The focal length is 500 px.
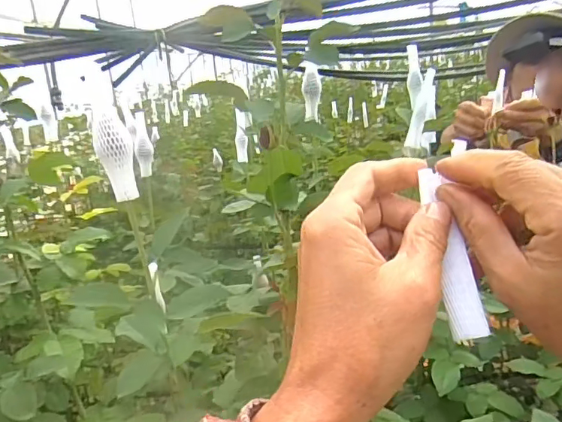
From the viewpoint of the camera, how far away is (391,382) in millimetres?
227

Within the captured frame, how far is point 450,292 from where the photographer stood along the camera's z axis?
0.264 metres

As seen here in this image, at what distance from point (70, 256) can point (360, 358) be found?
51.8 centimetres

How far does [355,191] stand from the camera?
10.44 inches

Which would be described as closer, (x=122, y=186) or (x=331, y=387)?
(x=331, y=387)

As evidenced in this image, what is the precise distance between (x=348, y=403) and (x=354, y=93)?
77.82 inches

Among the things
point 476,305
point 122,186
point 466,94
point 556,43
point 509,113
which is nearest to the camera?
point 476,305

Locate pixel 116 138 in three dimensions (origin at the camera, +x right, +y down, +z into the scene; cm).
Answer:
(-11.5, -5.0, 35.0)

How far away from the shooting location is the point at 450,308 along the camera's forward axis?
0.261 metres

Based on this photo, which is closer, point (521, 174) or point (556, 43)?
point (521, 174)

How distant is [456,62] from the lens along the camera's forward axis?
70.85 inches

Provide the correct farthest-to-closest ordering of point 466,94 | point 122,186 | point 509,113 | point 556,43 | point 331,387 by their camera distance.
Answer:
1. point 466,94
2. point 556,43
3. point 509,113
4. point 122,186
5. point 331,387

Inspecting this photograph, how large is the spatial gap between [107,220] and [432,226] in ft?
2.073

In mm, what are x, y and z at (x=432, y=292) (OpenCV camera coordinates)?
(71, 38, 236)

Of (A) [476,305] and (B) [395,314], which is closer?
(B) [395,314]

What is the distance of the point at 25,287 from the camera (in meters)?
0.635

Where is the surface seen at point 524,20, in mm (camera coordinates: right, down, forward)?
(594, -463, 1228)

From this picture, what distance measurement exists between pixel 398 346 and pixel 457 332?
4.6 centimetres

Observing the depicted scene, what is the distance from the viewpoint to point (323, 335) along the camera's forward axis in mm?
234

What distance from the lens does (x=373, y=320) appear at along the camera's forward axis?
22.8 cm

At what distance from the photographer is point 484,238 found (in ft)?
0.857

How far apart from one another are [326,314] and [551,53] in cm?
127.6

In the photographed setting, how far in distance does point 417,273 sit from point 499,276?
0.152ft
